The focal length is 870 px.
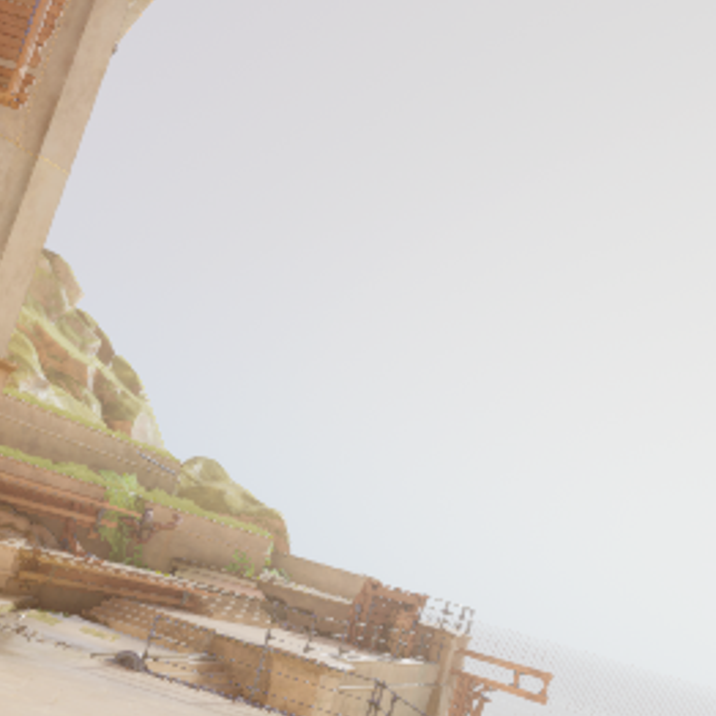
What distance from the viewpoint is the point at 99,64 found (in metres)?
18.3

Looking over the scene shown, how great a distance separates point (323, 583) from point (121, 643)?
54.6 feet

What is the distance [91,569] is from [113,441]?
23.2 feet

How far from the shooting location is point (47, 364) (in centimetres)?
3344

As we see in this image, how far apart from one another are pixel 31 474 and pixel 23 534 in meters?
1.68

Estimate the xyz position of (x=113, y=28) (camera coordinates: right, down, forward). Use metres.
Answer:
(-4.82, -6.37, 18.52)

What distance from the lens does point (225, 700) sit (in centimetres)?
1432

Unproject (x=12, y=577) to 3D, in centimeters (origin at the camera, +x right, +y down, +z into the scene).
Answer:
(-760, 497, 1913)

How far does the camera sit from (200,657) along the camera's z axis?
1900 cm

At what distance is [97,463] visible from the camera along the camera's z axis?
25875mm

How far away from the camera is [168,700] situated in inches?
512

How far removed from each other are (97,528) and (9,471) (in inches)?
119

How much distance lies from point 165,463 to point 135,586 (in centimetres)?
687

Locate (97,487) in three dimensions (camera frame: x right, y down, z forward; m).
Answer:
(-7.14, 3.73, 24.07)

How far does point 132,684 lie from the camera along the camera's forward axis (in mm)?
13552

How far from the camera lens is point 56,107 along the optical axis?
57.7ft

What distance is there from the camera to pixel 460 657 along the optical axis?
3011cm
